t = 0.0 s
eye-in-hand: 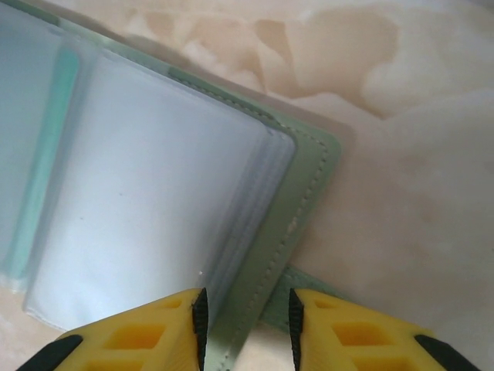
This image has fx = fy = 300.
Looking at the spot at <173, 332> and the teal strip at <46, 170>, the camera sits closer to the spot at <173, 332>.
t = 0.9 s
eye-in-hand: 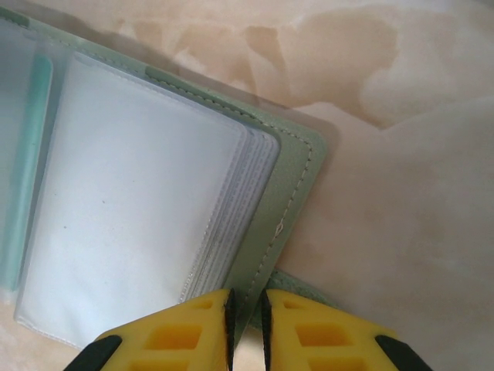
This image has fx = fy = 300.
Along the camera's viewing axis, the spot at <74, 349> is 12.1 cm out.
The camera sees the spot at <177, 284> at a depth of 9.7 cm.
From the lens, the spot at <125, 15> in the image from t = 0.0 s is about 9.9 cm away.
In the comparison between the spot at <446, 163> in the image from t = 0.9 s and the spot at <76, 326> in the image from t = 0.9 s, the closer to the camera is the spot at <446, 163> in the image from t = 0.9 s.
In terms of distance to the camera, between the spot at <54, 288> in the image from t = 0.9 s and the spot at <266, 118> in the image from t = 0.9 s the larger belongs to the spot at <54, 288> in the image from t = 0.9 s.
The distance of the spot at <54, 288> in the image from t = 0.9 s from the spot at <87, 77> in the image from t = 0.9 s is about 7.5 cm.
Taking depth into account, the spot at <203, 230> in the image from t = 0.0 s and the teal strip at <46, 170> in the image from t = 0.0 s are 6.0 cm apart.
